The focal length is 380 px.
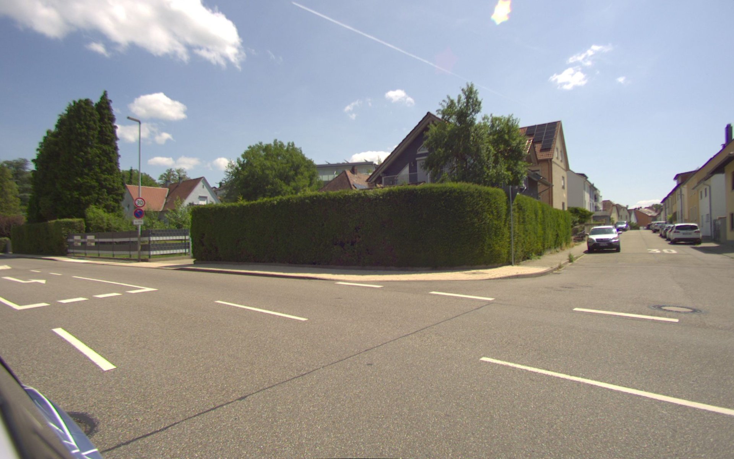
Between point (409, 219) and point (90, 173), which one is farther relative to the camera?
point (90, 173)

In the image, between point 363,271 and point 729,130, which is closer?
point 363,271

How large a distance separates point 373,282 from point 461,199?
15.4 feet

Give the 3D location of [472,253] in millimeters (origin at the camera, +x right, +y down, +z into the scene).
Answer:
(3965, 879, 13563)

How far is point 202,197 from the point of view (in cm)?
5199

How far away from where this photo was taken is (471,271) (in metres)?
13.2

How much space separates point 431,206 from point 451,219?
0.88 m

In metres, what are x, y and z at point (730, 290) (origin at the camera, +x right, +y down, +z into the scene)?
(8.55, 1.41, 8.83)

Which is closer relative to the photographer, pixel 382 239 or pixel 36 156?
pixel 382 239

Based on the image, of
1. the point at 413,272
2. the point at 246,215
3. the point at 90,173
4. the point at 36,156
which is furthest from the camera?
the point at 36,156

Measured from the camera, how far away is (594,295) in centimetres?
828

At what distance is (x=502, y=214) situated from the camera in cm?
1475

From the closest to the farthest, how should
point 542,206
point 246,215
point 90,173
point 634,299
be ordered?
point 634,299 < point 246,215 < point 542,206 < point 90,173

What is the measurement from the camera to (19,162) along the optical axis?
72.5m

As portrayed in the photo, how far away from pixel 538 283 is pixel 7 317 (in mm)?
12080

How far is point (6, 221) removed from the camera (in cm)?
4669

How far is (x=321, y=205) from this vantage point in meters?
13.8

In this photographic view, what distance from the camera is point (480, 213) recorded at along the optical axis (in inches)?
542

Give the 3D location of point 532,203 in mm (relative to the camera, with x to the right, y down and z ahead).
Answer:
(8209, -1165, 18302)

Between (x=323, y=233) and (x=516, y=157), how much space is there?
1145 cm

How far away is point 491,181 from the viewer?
1693 cm

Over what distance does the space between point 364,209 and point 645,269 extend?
10307 millimetres

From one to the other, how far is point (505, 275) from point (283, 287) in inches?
274
